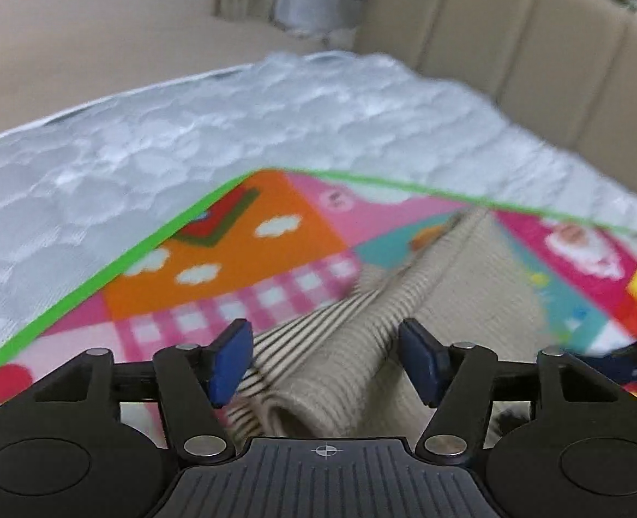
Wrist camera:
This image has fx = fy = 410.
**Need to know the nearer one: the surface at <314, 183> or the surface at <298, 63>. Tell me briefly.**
The surface at <314, 183> is the nearer one.

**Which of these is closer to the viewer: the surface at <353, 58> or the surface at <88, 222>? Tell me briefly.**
Looks like the surface at <88, 222>.

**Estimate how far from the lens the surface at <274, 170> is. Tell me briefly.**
Roughly 389 millimeters.

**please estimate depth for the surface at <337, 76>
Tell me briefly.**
Roughly 652 millimeters.

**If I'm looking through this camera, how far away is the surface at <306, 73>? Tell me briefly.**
Approximately 613 millimeters.

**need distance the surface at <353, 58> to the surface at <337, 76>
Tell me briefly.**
Straight line: 155 millimeters.

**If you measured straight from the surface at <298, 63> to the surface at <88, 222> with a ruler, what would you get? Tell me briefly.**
My estimate is 476 millimeters.

